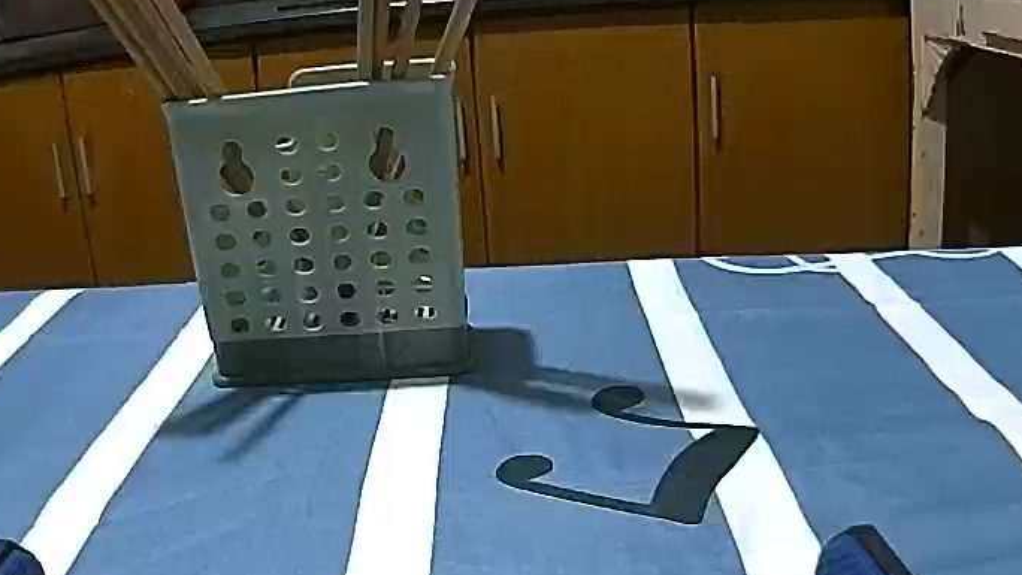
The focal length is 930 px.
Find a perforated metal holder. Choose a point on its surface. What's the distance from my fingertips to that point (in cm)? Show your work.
Where the fingertips would meet: pixel (441, 532), depth ≈ 12.9 cm
Perforated metal holder: pixel (314, 193), depth ≈ 41.5 cm
Ahead = object depth - fingertip depth = 41.5 - 12.9 = 28.6 cm
Right of the fingertips ≈ -5.5 cm
Down from the fingertips ≈ -7.5 cm
Total distance = sqrt(ahead^2 + right^2 + down^2) = sqrt(28.6^2 + (-5.5)^2 + (-7.5)^2) = 30.1 cm
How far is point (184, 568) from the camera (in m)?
0.306
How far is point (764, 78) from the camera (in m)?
1.504
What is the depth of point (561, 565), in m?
0.293
